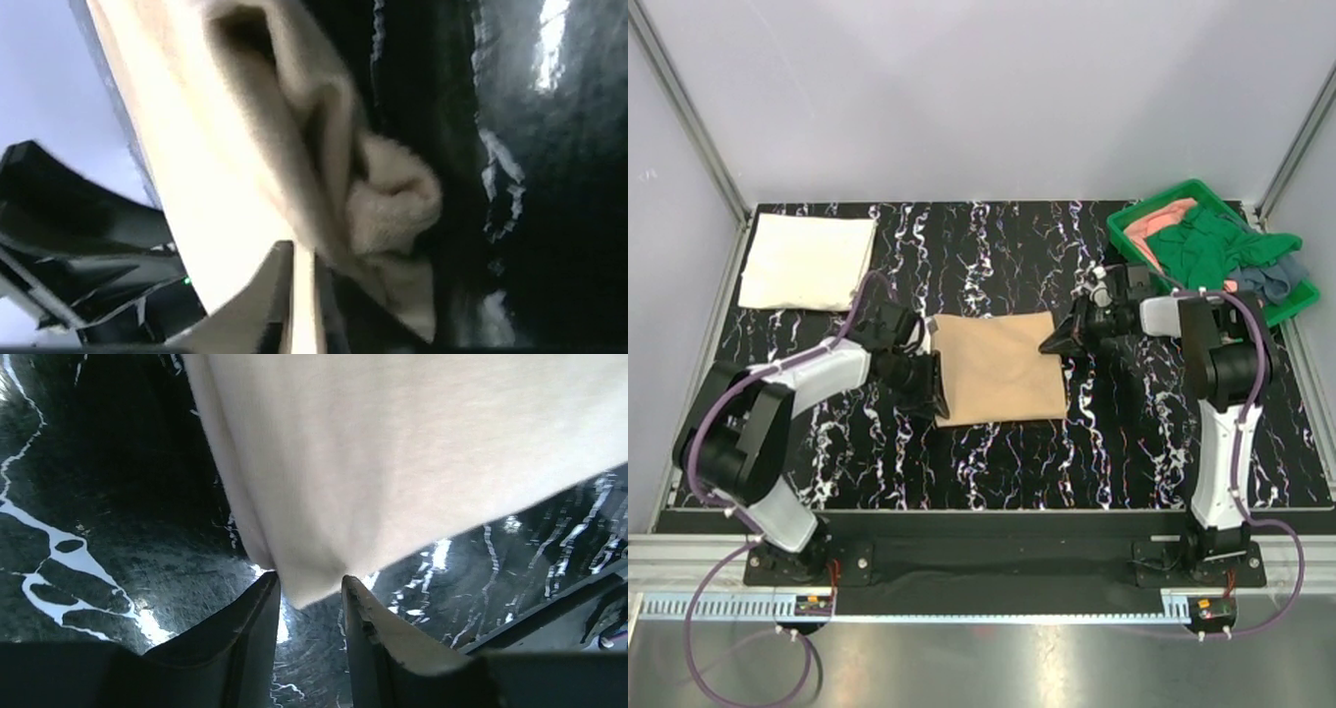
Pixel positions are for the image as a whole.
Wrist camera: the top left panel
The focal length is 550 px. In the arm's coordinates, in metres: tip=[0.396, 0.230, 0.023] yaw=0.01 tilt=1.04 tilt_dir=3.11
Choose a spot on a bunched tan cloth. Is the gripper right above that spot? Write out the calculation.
Bunched tan cloth: at (220, 91)
Where the gripper would land: (348, 229)
Error right in the image ≈ -0.023 m
Error up in the image ≈ 0.042 m
Image right, in the arm's axes = (cos(yaw), sin(yaw)) = (cos(0.01), sin(0.01)) = (1.000, 0.010)
Image up, in the arm's axes = (-sin(yaw), cos(yaw)) = (-0.010, 1.000)
Move = error right × image right + error up × image up = -0.023 × (1.000, 0.010) + 0.042 × (-0.010, 1.000) = (-0.023, 0.042) m
Goal = tip + move = (0.396, 0.230) + (-0.023, 0.042) = (0.373, 0.272) m
Length of the move = √((-0.023)² + 0.042²) = 0.048 m
Lined up (within 0.02 m)? 0.048 ≥ 0.02, so no
